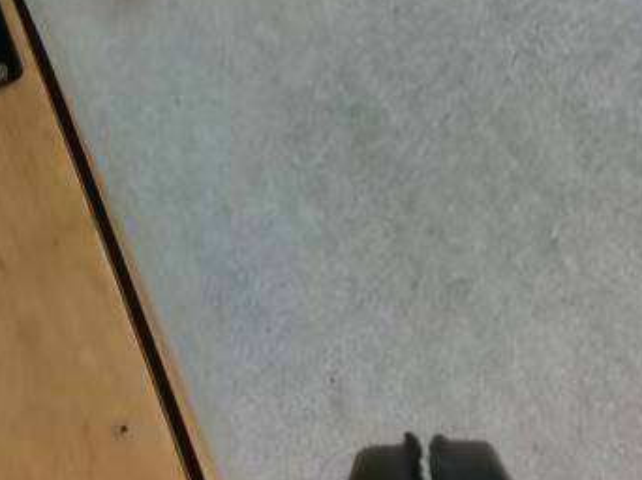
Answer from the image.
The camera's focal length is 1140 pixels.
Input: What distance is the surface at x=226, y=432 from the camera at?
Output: The depth is 431 mm.
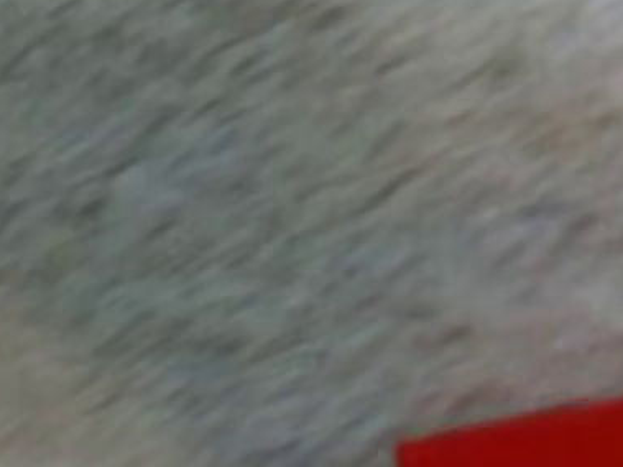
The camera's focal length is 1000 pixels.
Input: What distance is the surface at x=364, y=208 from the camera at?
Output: The depth is 111 mm.
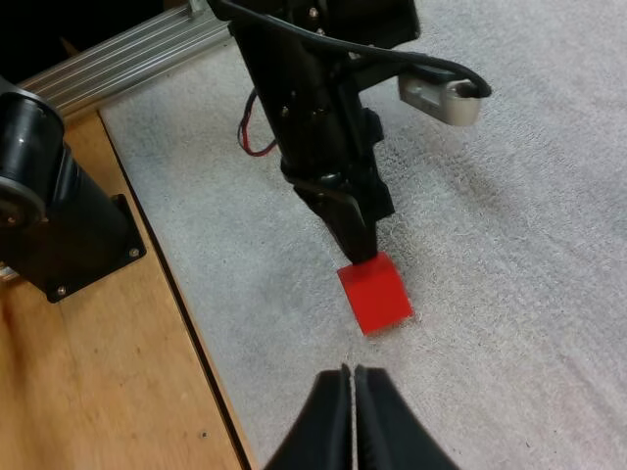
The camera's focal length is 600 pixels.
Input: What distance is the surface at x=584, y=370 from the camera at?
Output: The depth is 407 mm.
